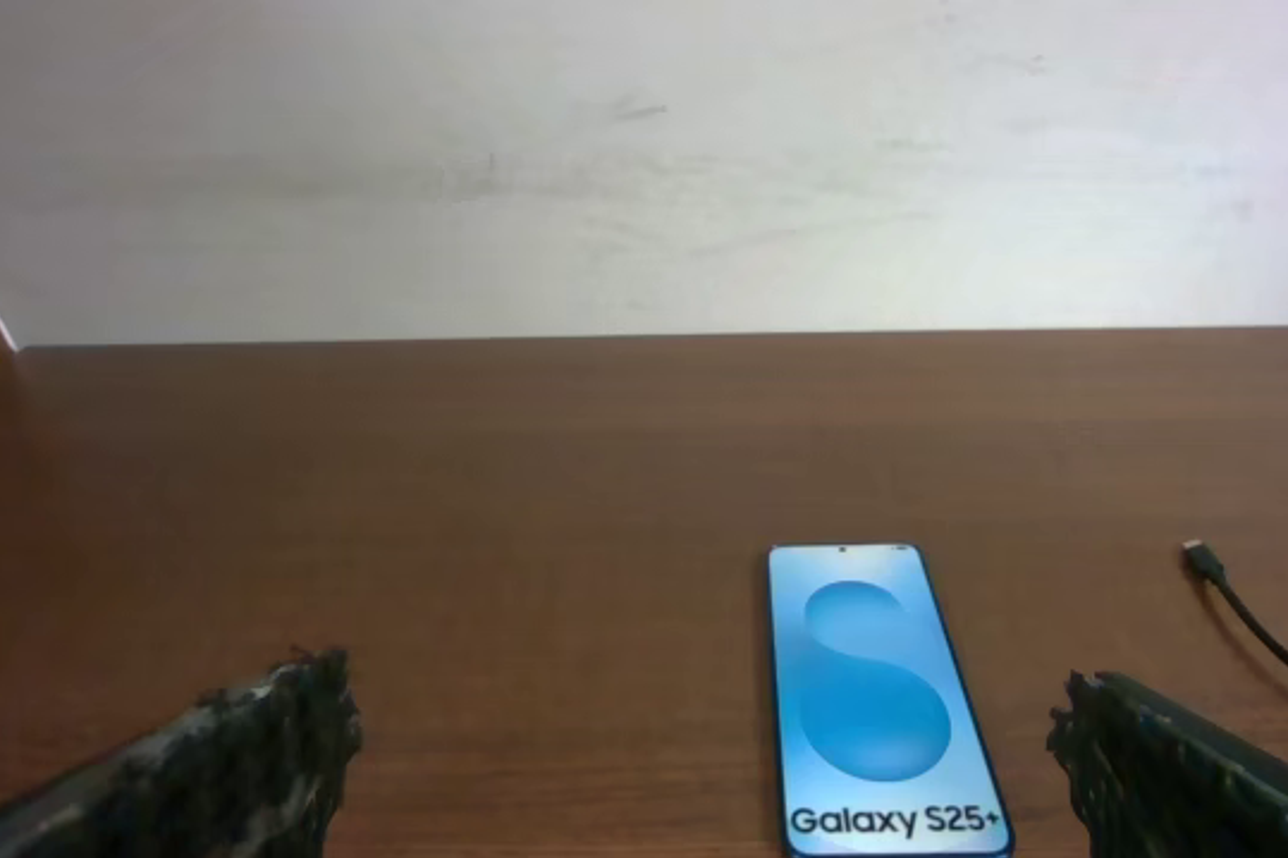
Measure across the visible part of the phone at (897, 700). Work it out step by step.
Physical span ≈ 7.4 cm
Edges: (778, 709), (966, 696)
Span in the image = sqrt((966 - 778)^2 + (709 - 696)^2) = 188 px
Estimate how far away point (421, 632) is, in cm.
34.8
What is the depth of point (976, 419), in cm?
50.8
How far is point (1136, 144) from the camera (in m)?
0.56
